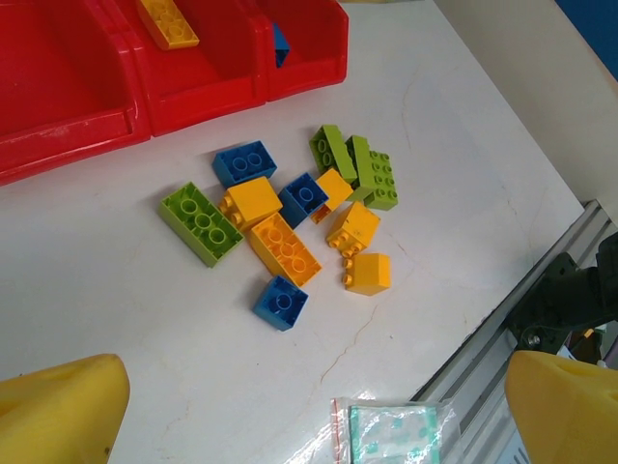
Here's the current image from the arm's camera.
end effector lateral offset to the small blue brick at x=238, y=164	Left by 67 mm.
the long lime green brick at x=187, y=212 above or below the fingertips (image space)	Above.
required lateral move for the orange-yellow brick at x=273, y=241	Left.
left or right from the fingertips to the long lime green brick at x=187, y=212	Left.
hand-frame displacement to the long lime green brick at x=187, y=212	Left by 101 mm / down by 46 mm / forward by 211 mm.
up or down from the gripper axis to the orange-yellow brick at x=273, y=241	Down.
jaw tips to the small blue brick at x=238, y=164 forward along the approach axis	264 mm.
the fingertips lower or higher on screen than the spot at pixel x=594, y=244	Lower.
